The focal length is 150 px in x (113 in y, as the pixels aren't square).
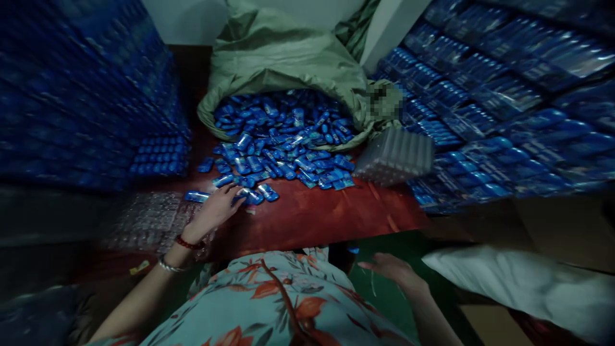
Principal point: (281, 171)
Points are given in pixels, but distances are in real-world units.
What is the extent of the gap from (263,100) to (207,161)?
31.3cm

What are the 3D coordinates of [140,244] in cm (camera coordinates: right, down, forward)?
(-32.9, 22.5, 35.3)

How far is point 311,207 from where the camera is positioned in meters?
0.440

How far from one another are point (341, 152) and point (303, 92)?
0.944 ft

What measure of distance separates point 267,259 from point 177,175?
378 millimetres

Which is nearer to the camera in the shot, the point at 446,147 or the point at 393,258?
the point at 393,258

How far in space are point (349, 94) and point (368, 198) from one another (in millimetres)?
394

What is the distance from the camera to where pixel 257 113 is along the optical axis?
0.448 meters

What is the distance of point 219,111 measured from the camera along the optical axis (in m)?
0.465

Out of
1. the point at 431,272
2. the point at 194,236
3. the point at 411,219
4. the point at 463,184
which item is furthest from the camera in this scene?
the point at 431,272

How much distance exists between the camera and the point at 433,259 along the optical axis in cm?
93.9

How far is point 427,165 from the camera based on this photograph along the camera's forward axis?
1.137 feet

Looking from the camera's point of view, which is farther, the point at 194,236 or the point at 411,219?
the point at 411,219

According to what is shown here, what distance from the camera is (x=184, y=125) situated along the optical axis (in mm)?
490

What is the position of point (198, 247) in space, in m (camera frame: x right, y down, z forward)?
(-0.160, 0.191, 0.289)

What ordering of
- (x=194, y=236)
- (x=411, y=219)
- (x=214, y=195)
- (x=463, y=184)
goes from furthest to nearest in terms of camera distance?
(x=411, y=219) > (x=463, y=184) > (x=214, y=195) > (x=194, y=236)

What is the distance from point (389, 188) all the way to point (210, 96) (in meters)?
0.657

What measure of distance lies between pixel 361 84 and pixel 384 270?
66.7 centimetres

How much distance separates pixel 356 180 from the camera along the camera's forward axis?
0.487 meters

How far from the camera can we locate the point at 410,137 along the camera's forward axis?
0.394 m

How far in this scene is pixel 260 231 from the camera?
1.323ft

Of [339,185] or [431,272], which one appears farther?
[431,272]

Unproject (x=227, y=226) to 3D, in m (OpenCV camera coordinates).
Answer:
(-0.146, 0.193, 0.402)
